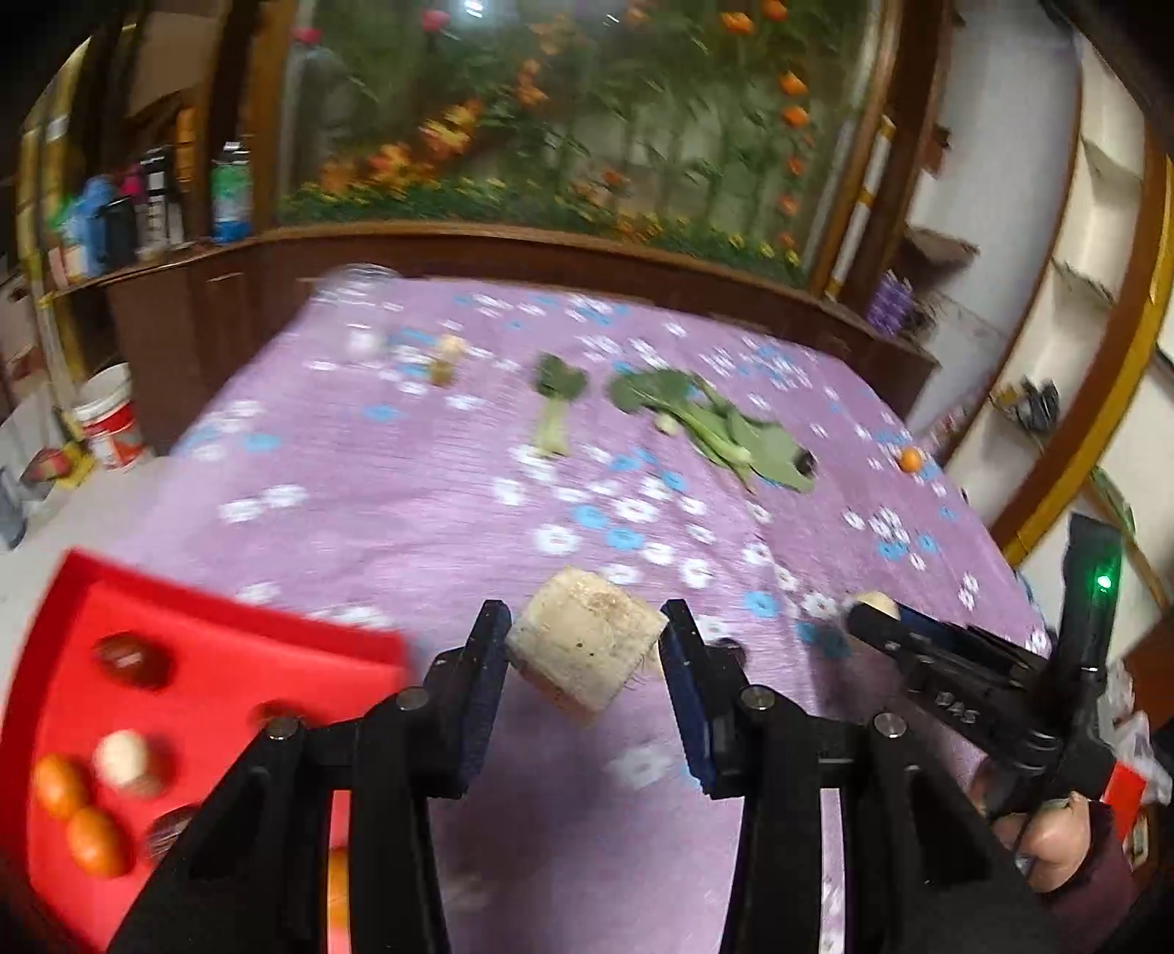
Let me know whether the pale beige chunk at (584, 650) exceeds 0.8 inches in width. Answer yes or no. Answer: yes
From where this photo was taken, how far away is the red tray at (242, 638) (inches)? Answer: Depth: 6.7 inches.
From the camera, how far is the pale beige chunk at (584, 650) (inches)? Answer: Around 3.8 inches.
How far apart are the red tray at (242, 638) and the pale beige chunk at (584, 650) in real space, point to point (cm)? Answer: The distance is about 19.2 centimetres.
